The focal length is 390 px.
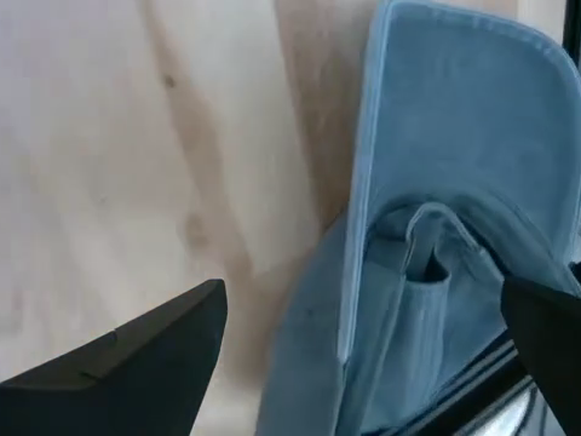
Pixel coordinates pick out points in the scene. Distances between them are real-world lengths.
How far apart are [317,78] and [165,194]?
76 mm

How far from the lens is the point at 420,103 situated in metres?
0.17

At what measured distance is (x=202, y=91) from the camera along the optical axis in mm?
143

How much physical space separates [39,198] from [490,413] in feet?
1.02

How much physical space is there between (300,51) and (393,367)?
0.520ft

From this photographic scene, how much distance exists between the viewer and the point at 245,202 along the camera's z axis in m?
0.17

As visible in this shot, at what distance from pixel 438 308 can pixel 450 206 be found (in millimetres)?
56

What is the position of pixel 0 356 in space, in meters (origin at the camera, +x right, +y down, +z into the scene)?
(-0.100, 0.048, 0.143)

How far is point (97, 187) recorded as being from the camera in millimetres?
139

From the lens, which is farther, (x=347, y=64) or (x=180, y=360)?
(x=347, y=64)

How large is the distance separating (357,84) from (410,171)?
0.156 ft

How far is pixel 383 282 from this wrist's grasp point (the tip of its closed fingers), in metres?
0.07

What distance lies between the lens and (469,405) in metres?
0.27

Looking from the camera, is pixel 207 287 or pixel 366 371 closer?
pixel 207 287

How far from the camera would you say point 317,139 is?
0.560 ft

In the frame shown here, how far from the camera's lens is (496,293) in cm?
22.0

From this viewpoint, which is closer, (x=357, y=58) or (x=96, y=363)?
(x=96, y=363)

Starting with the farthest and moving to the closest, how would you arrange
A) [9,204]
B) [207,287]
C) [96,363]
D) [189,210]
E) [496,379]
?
[496,379] > [189,210] > [9,204] > [207,287] > [96,363]

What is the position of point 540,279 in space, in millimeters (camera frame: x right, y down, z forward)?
(144, 35, 212)

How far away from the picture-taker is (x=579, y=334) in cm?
7.2

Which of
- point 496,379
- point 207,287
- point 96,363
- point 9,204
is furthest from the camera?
point 496,379

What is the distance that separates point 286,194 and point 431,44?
88 mm

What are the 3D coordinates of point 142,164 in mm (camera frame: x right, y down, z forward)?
(-52, -19, 143)

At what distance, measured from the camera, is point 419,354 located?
0.21 metres

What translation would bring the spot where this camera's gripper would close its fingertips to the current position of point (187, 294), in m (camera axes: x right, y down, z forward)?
(-0.045, -0.001, -0.010)

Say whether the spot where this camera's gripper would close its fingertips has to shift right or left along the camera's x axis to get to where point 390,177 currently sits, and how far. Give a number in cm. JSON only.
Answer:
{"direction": "right", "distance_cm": 2.7}

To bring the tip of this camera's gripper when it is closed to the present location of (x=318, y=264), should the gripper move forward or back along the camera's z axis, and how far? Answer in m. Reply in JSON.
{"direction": "forward", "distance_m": 0.071}
